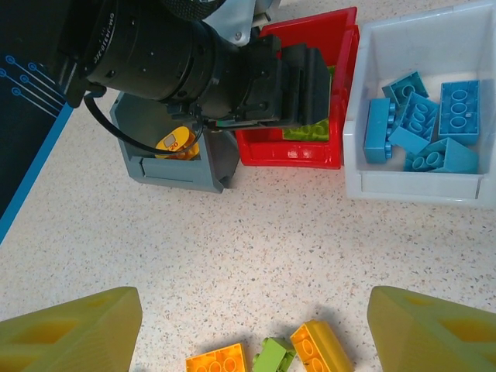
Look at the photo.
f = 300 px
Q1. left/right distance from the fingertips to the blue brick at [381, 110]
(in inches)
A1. 5.3 in right

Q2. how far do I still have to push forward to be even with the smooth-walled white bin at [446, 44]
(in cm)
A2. 27.1 cm

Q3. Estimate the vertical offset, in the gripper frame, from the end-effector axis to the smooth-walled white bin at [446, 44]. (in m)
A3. 0.069 m up

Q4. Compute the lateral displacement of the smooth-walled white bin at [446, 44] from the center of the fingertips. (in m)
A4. 0.198 m right

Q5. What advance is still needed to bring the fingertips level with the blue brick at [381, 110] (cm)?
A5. 25.1 cm

